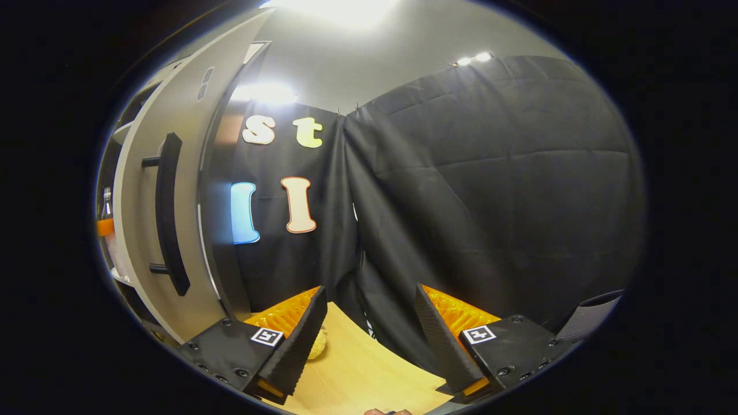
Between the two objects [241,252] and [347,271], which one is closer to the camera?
[241,252]

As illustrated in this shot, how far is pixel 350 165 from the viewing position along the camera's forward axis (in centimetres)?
102.5

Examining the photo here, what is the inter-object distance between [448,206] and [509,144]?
35.7 centimetres

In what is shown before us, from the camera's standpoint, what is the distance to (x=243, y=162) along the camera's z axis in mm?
661

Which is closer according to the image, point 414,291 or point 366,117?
point 414,291

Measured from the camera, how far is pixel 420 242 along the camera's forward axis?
2.463 feet

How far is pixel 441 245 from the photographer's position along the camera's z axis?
2.192 feet

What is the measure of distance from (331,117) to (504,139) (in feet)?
3.462

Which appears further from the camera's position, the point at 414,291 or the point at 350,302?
the point at 350,302

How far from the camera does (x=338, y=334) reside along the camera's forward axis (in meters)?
0.536

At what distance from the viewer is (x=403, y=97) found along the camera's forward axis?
30.08 inches

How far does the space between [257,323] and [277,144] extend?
3.132 feet

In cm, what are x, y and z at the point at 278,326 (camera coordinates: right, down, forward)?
(-5.3, 7.5, 7.7)

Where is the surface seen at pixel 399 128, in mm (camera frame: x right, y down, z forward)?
(141, -459, 802)

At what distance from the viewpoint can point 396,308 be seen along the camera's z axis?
2.697 feet

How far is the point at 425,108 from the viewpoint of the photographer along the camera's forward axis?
0.684 meters

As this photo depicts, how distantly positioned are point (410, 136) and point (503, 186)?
1.552ft

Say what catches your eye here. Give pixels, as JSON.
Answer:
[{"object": "wooden table", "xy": [369, 374]}]
